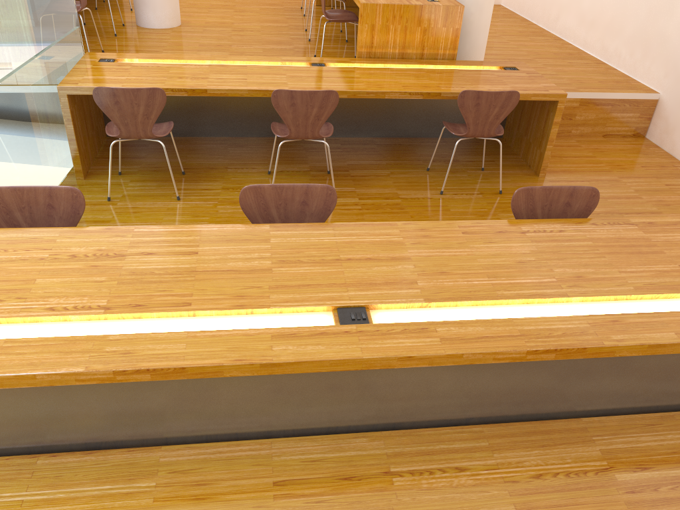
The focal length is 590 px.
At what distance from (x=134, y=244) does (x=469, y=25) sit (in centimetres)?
367

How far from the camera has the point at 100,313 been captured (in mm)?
1756

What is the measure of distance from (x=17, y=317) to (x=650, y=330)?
191 cm

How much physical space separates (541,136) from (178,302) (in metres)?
3.17

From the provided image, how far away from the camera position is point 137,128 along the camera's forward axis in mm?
3370

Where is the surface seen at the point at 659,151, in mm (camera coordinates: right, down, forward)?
(2571, -837, 4745)

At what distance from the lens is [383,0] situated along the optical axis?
4246mm

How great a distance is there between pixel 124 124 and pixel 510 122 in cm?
289

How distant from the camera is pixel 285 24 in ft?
20.2

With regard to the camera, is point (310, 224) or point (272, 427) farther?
point (310, 224)

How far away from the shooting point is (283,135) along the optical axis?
3.53 meters

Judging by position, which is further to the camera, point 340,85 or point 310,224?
point 340,85

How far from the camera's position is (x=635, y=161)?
453 cm

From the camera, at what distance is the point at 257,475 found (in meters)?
1.68

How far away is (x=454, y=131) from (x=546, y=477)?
2548 millimetres

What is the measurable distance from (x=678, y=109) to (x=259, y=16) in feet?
13.8

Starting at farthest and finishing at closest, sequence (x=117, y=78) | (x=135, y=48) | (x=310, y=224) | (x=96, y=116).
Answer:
(x=135, y=48), (x=96, y=116), (x=117, y=78), (x=310, y=224)

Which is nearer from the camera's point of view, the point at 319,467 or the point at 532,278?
the point at 319,467

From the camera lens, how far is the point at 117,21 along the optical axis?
5834 mm

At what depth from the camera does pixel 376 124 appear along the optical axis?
181 inches

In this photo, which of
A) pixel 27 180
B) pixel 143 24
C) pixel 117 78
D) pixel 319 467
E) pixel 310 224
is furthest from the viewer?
pixel 143 24

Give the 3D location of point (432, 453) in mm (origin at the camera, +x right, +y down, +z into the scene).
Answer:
(280, 600, 1778)

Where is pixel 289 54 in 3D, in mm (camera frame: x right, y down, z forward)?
(-445, -1753, 5157)
